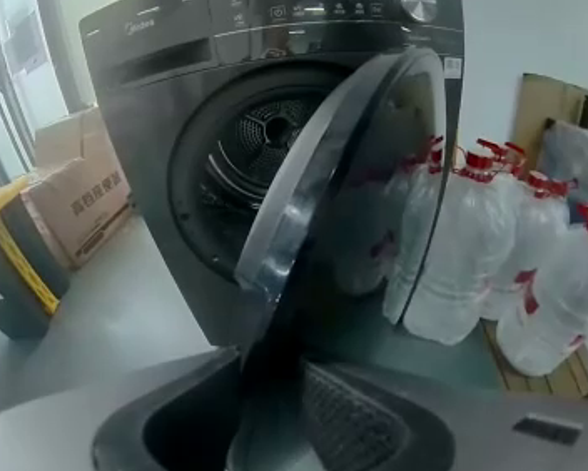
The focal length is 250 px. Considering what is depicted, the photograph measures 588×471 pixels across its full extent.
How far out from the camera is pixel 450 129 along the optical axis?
396 mm

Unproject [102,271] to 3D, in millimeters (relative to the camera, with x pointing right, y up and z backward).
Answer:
(-939, -189, -1039)

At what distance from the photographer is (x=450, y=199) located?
52.5cm

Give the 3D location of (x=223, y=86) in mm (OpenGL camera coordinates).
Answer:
(-97, 211, -312)

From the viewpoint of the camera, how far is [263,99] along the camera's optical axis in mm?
340

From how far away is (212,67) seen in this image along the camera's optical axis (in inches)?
11.54

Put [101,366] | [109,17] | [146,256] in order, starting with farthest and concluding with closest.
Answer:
1. [146,256]
2. [101,366]
3. [109,17]

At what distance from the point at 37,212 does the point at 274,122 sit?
1198 millimetres

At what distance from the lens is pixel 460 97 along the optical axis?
36.5 centimetres

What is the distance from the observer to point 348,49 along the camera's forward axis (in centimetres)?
29.7

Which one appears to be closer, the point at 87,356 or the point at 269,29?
the point at 269,29

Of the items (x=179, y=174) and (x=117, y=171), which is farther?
(x=117, y=171)

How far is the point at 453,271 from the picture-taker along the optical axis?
0.573 m

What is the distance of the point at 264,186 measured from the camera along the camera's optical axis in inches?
18.05

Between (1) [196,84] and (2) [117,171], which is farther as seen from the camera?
(2) [117,171]

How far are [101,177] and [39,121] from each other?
1.231 m

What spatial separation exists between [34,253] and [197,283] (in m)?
0.901

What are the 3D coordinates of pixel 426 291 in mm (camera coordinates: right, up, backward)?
(361, -153, -649)

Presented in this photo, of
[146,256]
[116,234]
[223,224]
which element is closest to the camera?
[223,224]

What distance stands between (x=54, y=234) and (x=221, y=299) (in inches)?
40.46

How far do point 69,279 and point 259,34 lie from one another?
4.506 ft

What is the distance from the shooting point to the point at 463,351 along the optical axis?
2.140 feet

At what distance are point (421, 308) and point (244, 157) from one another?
62.2cm
